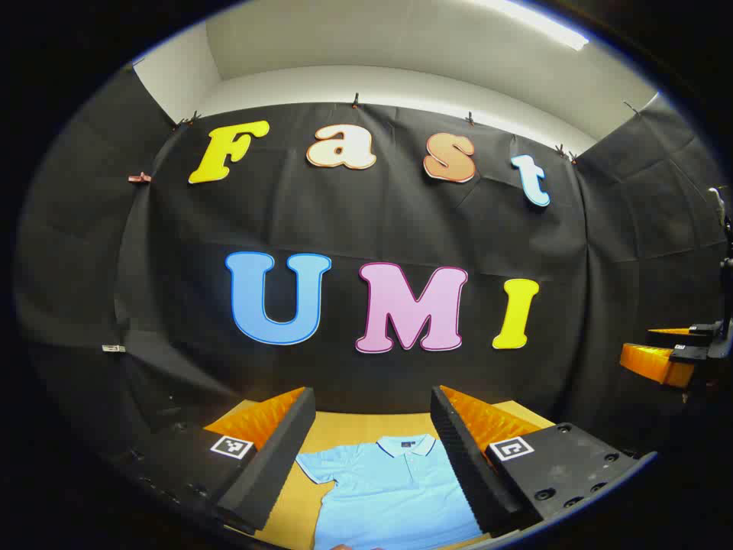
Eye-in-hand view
Prompt: how far is the point at (221, 399) from the point at (389, 448) in real life
Response: 61.1 cm

Prompt: For this image, determine the depth of the point at (252, 215).
Response: 68.3 cm

Prompt: which is deeper the point at (369, 455) or the point at (221, 399)
Response: the point at (221, 399)

Prompt: Note to self: check how much farther the point at (574, 330) is from the camera than the point at (389, 448).
Response: 21.6 cm

Prompt: Depth of the point at (416, 128) from the viewer?
Response: 79.9 cm

